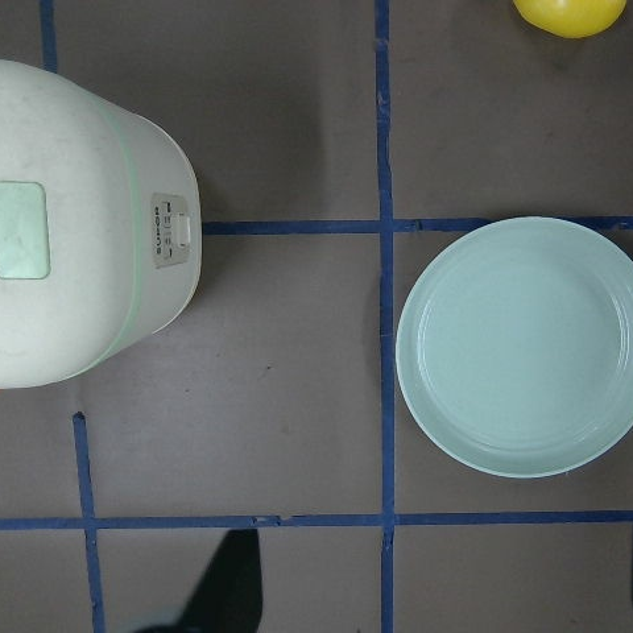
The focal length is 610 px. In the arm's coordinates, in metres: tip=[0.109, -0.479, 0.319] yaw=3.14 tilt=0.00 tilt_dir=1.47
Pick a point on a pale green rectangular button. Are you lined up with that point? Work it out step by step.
Pale green rectangular button: at (17, 203)
Where the gripper would land: (414, 353)
Offset right in the image ≈ -0.187 m
Offset up in the image ≈ 0.103 m
Image right, in the arm's axes = (cos(yaw), sin(yaw)) = (cos(3.14), sin(3.14)) = (-1.000, 0.002)
Image up, in the arm's axes = (-sin(yaw), cos(yaw)) = (-0.002, -1.000)
Move = offset right · image right + offset up · image up = -0.187 · (-1.000, 0.002) + 0.103 · (-0.002, -1.000) = (0.187, -0.103) m
New position = tip + move = (0.109, -0.479) + (0.187, -0.103) = (0.296, -0.582) m
Distance to move = √(0.187² + (-0.103)²) = 0.213 m
Lined up (within 0.02 m)? 0.213 ≥ 0.02, so no
